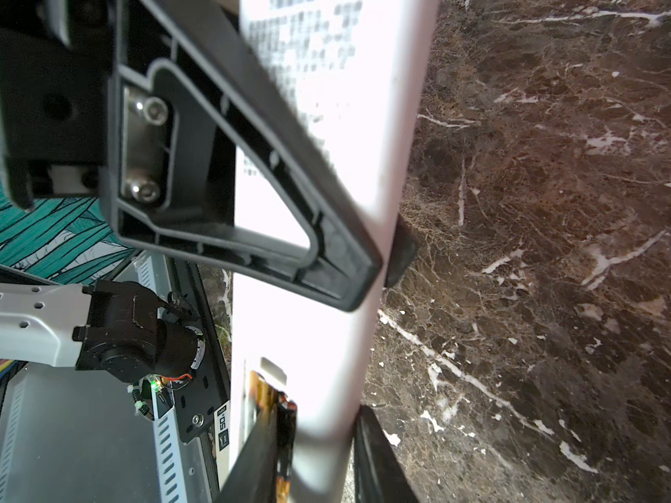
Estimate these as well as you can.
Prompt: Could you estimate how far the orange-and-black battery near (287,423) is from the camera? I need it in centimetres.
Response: 8.3

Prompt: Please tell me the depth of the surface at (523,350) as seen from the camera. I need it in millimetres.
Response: 246

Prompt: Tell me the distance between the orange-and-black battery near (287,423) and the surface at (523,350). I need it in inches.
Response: 9.3

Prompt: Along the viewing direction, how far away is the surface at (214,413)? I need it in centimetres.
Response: 32.0

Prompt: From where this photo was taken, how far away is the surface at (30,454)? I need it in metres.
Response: 0.432

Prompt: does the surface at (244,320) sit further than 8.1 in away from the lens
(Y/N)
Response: N

